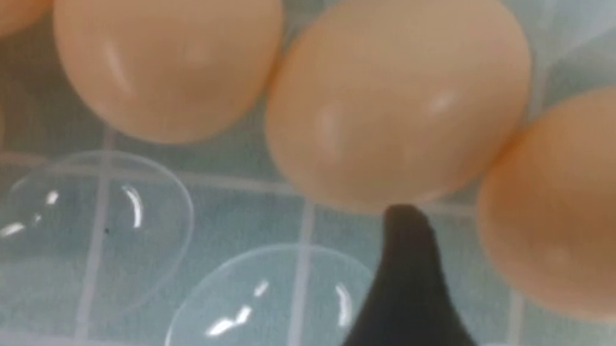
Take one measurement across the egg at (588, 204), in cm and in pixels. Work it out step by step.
Real size ≈ 4.3 cm
Endpoints: (588, 92), (588, 320)
Size in pixels = 320 - 92 = 228 px
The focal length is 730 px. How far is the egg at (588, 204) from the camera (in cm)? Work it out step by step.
Distance = focal length × real size / size in pixels = 730 × 4.3 / 228 = 13.8 cm
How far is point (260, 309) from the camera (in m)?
0.169
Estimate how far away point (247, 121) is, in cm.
17.2
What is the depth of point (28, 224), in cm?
17.4
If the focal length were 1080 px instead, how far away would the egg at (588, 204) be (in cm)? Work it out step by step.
Distance = focal length × real size / size in pixels = 1080 × 4.3 / 228 = 20.4 cm
